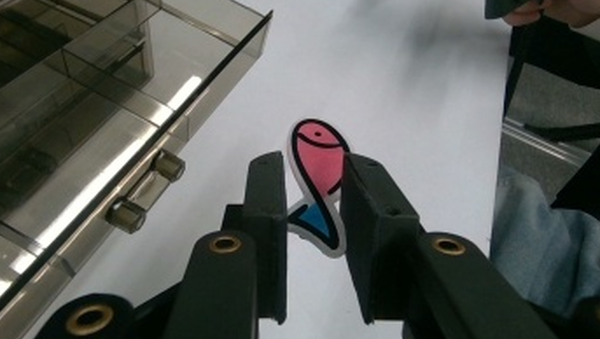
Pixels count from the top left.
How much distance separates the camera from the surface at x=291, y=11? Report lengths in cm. about 36.6 centimeters
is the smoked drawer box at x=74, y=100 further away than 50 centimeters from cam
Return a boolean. false
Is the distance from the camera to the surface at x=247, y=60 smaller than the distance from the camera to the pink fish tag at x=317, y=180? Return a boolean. false
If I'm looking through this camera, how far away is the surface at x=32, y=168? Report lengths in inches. about 7.8 inches
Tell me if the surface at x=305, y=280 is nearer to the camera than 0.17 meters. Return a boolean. false
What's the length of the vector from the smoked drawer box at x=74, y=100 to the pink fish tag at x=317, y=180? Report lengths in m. about 0.179 meters
